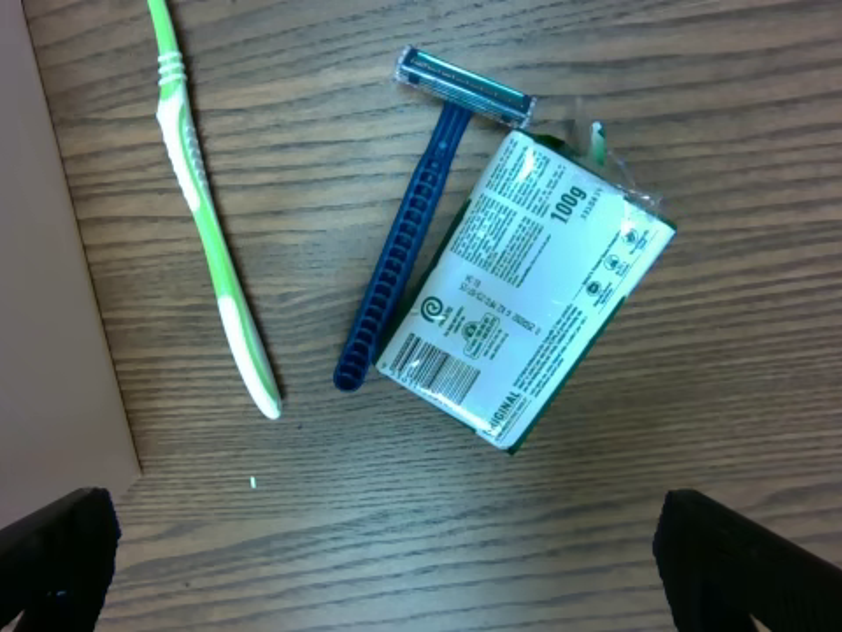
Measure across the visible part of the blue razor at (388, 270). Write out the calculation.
Actual size ≈ 11.4 cm
Edge pixels: (339, 389), (471, 73)
Size in pixels = √((471 − 339)² + (389 − 73)²) = 342 px
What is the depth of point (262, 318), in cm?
21.2
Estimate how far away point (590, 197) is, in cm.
16.2
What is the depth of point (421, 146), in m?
0.192
